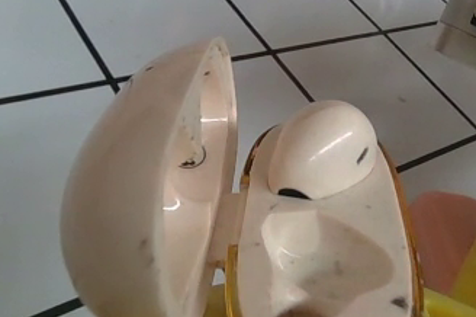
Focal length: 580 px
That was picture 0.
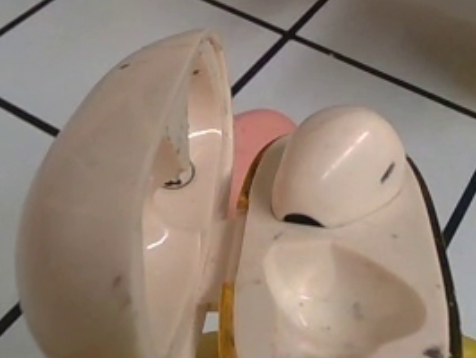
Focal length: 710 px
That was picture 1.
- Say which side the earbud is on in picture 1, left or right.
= right
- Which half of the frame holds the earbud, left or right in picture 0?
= right
